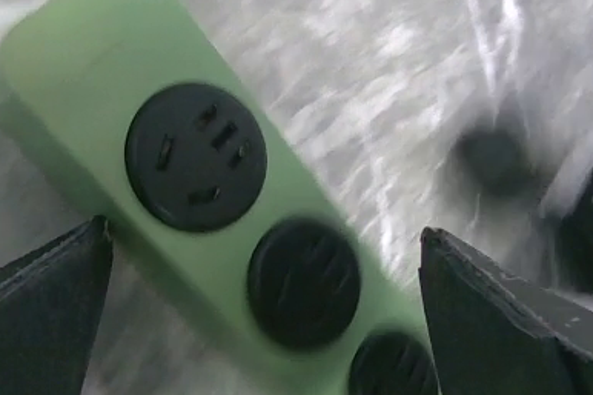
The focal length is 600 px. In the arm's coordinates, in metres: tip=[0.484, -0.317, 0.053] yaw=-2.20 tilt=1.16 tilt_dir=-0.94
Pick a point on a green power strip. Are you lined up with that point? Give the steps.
Green power strip: pixel (108, 85)
Going straight down, the gripper lands at: (264, 238)
Offset right in the picture ~ -0.041 m
Offset up in the picture ~ 0.031 m
Picture right, in the arm's axes = (cos(yaw), sin(yaw)) = (cos(-2.20), sin(-2.20)) = (-0.589, -0.808)
Picture up, in the arm's axes = (-sin(yaw), cos(yaw)) = (0.808, -0.589)
Move = offset right * picture right + offset up * picture up = -0.041 * (-0.589, -0.808) + 0.031 * (0.808, -0.589) = (0.049, 0.015) m
Target = tip + move = (0.484, -0.317) + (0.049, 0.015) = (0.533, -0.302) m
Length of the move = sqrt(0.049**2 + 0.015**2) = 0.051 m
Lined up (within 0.02 m)? 0.051 >= 0.02, so no
